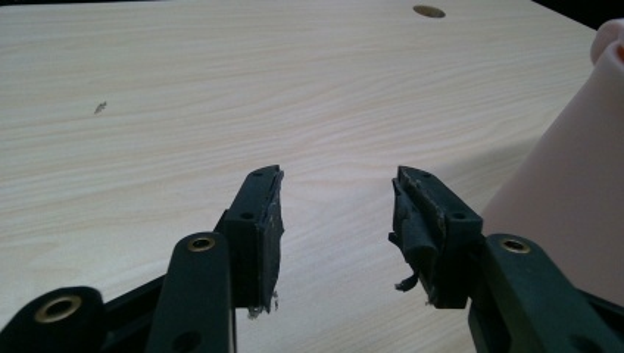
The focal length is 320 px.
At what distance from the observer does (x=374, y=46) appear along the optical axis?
380mm

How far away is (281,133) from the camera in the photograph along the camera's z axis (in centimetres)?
25.4

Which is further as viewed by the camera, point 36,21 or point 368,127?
point 36,21

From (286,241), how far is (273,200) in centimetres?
10.8

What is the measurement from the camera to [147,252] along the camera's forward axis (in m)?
0.17

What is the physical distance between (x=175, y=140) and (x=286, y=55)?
16.5 centimetres

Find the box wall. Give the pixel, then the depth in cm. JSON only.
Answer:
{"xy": [567, 177], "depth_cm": 11.9}

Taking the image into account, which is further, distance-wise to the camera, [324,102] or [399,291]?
[324,102]

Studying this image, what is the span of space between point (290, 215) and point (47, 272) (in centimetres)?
13.0

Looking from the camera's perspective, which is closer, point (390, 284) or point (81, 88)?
point (390, 284)

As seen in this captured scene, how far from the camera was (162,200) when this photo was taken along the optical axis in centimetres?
19.9

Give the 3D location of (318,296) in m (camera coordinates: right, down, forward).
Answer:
(0.004, 0.064, 0.169)

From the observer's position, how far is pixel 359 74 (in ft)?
1.08

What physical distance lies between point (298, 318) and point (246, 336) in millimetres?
26

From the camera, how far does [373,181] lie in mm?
229

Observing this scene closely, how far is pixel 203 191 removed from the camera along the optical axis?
207 millimetres

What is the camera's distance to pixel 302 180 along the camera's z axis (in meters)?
0.22

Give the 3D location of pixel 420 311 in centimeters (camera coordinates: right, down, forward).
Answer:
(5.9, 7.2, 16.9)
